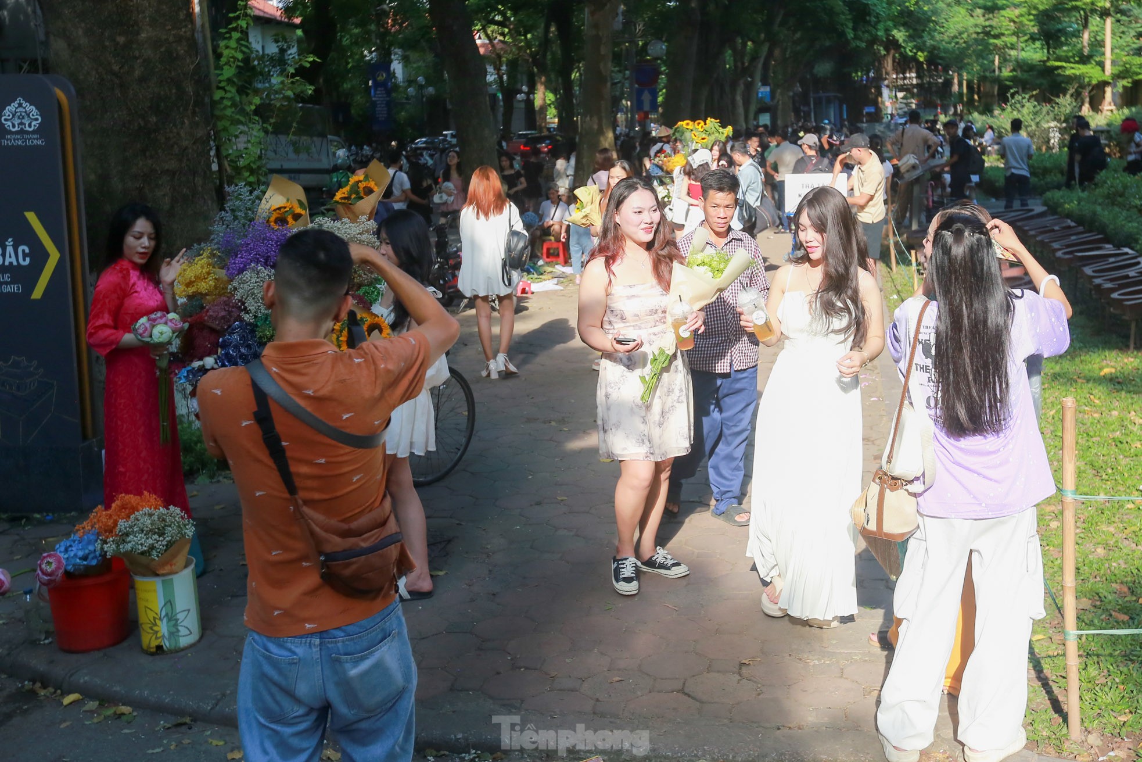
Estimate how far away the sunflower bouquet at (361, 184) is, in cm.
543.4
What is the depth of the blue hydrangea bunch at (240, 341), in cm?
453.9
